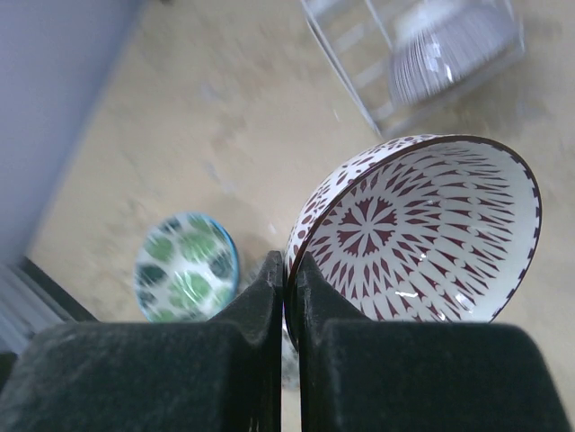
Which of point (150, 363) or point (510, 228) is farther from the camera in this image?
point (510, 228)

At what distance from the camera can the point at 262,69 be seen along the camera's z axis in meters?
0.473

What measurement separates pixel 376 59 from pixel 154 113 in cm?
34.0

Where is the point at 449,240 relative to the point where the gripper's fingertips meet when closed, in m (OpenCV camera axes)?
(0.082, -0.005, 0.032)

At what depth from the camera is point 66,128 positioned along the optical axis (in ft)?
1.981

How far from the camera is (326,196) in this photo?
0.125 metres

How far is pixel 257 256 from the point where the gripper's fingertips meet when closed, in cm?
27.3

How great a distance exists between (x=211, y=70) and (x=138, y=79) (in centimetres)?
15.0

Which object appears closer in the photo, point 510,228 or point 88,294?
point 510,228

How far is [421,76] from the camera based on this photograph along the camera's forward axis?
0.928ft

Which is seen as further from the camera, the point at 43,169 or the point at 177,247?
the point at 43,169

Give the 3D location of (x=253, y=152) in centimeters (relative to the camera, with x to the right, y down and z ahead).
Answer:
(-5.1, -8.7, 45.1)

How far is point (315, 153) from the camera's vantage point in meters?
0.415

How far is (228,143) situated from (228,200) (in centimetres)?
7.9

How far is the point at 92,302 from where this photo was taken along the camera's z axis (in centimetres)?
51.4

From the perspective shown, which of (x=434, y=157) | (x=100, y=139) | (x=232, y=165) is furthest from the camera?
(x=100, y=139)

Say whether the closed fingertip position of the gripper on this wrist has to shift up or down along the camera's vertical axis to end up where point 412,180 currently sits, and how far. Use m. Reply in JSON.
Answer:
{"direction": "up", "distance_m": 0.035}

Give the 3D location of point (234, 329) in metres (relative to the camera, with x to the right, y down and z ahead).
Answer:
(-0.006, 0.012, 0.038)

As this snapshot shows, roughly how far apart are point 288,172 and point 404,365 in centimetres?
39.9

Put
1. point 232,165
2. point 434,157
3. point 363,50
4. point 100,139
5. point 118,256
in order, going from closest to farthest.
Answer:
point 434,157 < point 363,50 < point 232,165 < point 118,256 < point 100,139

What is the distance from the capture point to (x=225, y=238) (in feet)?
1.214

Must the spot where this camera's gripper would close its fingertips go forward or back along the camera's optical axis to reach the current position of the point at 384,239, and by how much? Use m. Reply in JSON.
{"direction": "forward", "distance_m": 0.035}

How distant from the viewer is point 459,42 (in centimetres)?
26.0

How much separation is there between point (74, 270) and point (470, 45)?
0.593 meters

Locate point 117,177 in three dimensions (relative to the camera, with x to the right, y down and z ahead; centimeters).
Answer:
(-27.5, -6.7, 54.7)

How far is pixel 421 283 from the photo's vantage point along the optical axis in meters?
0.185

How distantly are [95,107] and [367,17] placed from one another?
1.614 feet
